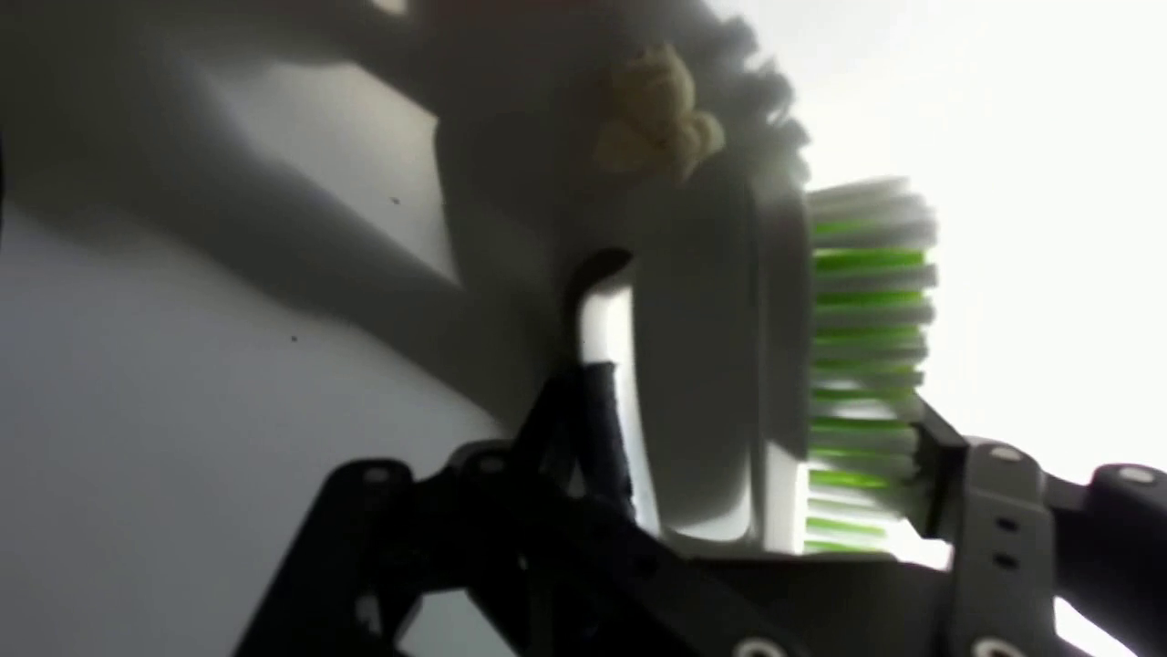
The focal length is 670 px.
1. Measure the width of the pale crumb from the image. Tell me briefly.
2.2 cm wide.
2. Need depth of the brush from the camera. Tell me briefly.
Depth: 15.4 cm.
